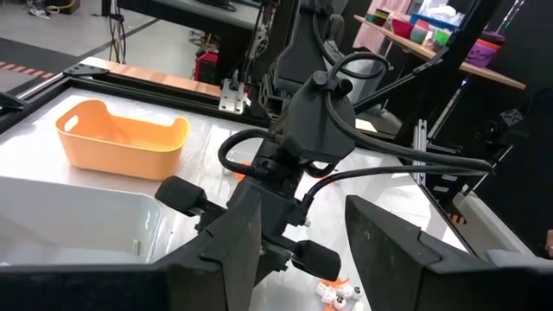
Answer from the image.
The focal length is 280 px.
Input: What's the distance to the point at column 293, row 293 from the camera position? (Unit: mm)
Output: Around 308 mm
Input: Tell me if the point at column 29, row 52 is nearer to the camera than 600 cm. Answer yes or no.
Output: Yes
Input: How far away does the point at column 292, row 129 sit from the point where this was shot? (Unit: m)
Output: Around 0.219 m
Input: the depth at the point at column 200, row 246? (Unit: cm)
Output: Around 6.5 cm
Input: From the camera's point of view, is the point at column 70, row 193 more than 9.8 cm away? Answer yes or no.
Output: Yes
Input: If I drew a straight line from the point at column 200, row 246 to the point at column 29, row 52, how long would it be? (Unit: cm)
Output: Around 322.1 cm
